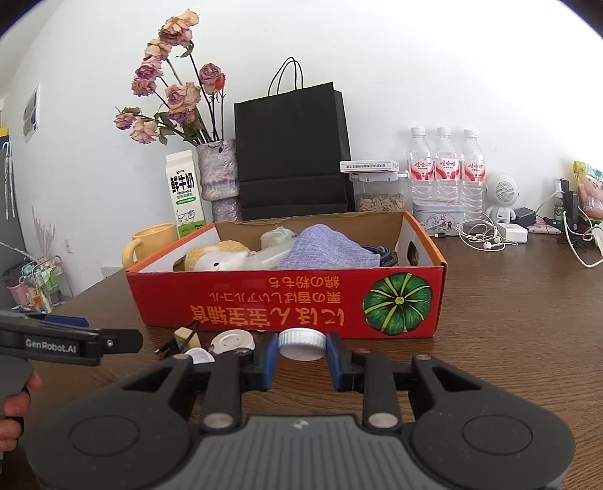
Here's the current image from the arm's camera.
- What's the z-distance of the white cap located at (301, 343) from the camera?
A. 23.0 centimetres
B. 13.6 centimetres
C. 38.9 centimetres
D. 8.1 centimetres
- B
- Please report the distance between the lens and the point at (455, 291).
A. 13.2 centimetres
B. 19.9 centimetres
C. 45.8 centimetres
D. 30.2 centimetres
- D
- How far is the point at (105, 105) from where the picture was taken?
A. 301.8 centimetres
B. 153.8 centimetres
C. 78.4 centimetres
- C
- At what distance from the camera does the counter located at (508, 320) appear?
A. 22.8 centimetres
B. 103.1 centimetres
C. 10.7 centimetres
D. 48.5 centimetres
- A
